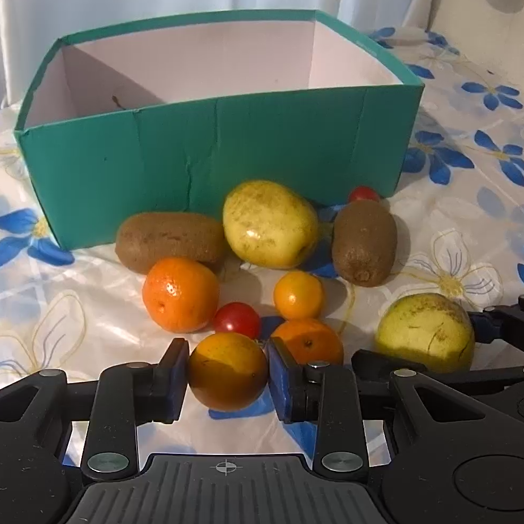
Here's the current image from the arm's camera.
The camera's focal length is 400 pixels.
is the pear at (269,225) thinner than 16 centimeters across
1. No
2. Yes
2
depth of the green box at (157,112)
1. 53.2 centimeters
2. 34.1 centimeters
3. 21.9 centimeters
3
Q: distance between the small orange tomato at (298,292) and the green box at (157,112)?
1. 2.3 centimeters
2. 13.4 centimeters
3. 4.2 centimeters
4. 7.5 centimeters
2
